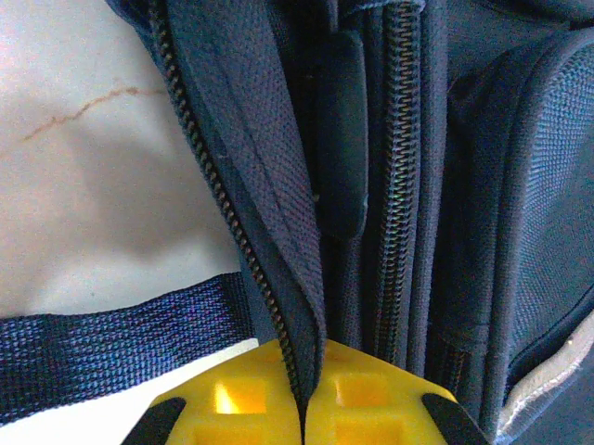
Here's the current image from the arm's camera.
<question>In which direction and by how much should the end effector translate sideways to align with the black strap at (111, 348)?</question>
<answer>5.1 centimetres left.</answer>
